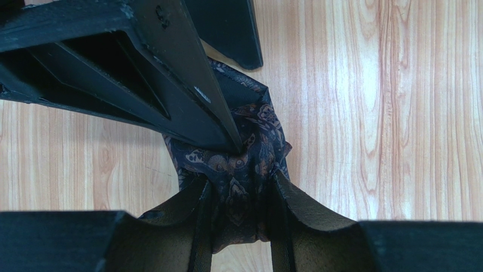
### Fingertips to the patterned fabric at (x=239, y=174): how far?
1.1 inches

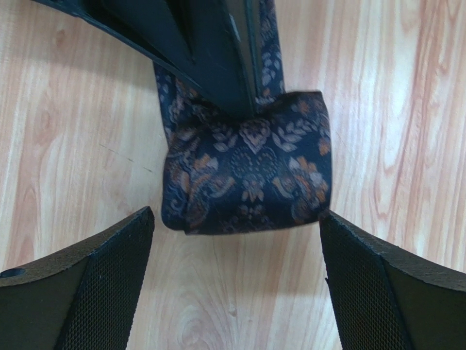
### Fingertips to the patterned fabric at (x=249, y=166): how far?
1.3 inches

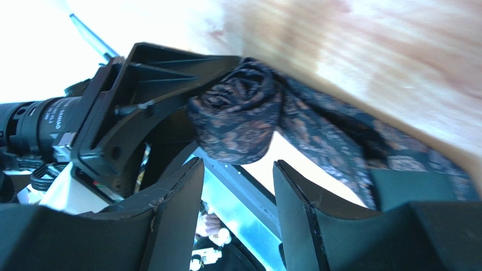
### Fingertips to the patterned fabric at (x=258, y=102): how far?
1.7 inches

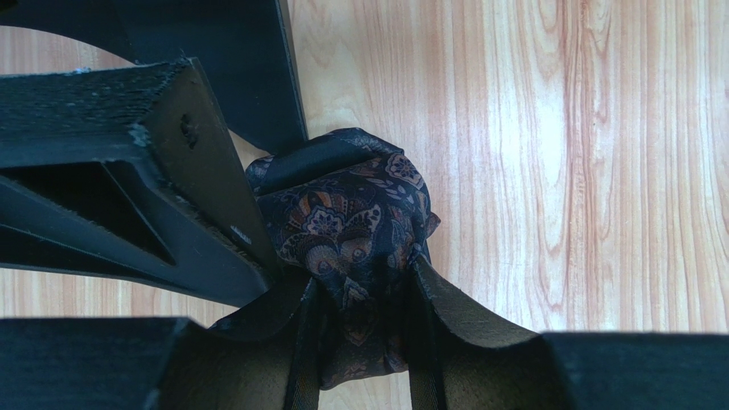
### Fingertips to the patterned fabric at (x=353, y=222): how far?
1.5 inches

